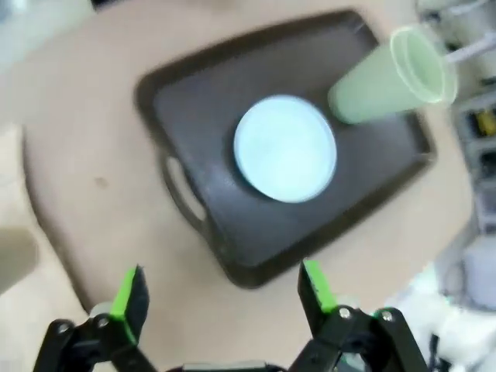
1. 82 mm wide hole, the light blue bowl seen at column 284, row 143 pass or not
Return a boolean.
False
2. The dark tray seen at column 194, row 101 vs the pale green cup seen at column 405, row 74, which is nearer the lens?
pale green cup
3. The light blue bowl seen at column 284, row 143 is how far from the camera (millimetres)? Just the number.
304
